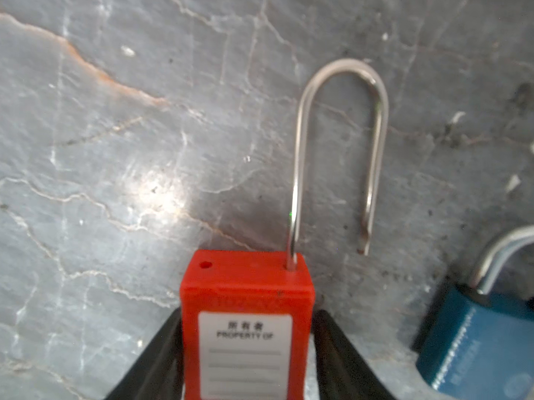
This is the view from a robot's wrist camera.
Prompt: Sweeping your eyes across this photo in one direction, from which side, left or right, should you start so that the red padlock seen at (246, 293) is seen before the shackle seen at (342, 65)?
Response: Left.

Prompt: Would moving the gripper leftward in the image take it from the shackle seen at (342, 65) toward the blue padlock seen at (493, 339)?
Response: No.

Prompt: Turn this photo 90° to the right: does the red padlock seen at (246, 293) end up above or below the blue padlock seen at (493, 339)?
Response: Above.

